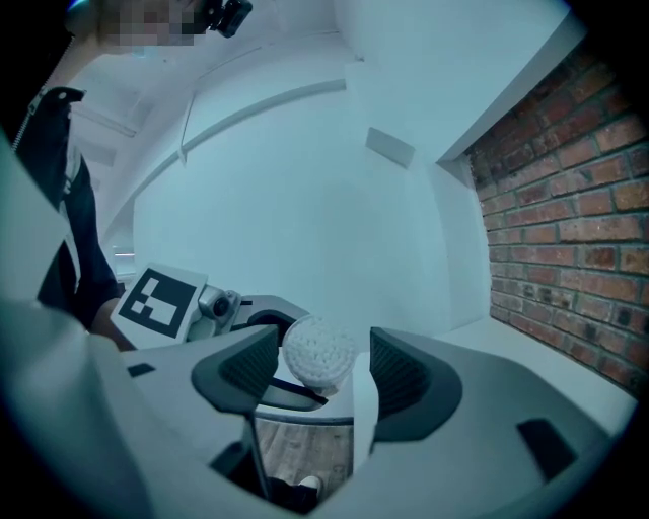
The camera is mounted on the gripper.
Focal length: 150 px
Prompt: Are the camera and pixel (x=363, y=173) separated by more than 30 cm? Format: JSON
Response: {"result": true}

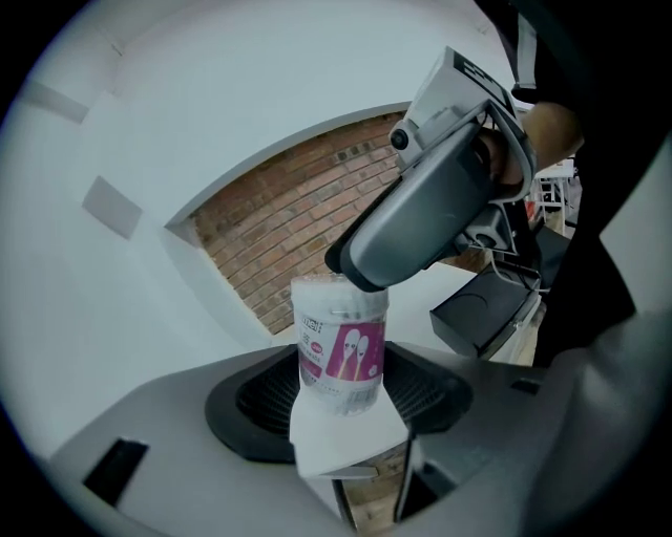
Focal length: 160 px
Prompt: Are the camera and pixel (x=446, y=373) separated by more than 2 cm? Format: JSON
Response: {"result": true}

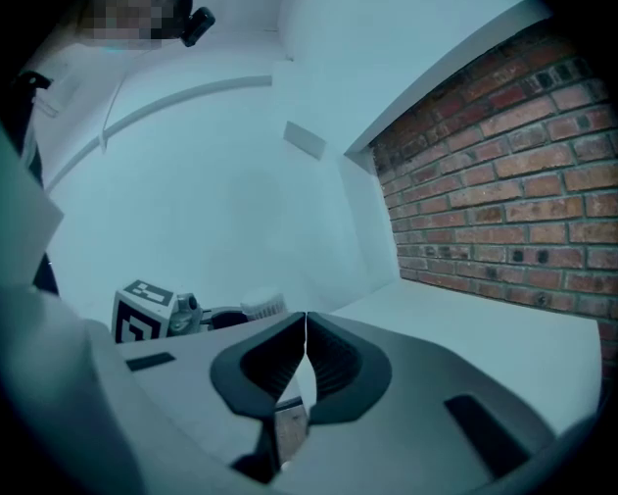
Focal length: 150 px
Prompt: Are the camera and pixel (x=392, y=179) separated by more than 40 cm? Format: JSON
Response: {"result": true}

